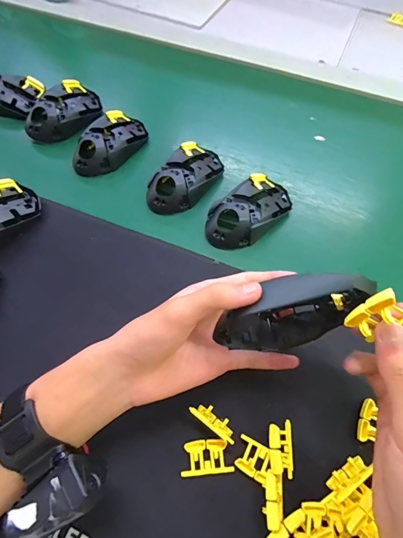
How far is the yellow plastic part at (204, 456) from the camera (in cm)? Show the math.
Opposite edges: (180, 471), (234, 471)
Real span ≈ 4.6 cm
Span in the image = 234 − 180 = 54 px
Focal length ≈ 330 px
Distance from the camera = focal length × real span ÷ span in the image = 330 × 4.6 ÷ 54 = 28.1 cm
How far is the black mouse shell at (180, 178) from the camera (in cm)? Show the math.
Opposite edges: (210, 150), (154, 213)
Real span ≈ 10.9 cm
Span in the image = √((210 − 154)² + (213 − 150)²) = 84 px
Distance from the camera = focal length × real span ÷ span in the image = 330 × 10.9 ÷ 84 = 42.8 cm
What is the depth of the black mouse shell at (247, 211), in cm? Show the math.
Opposite edges: (209, 244), (279, 184)
Real span ≈ 11.1 cm
Span in the image = √((279 − 209)² + (244 − 184)²) = 92 px
Distance from the camera = focal length × real span ÷ span in the image = 330 × 11.1 ÷ 92 = 39.8 cm
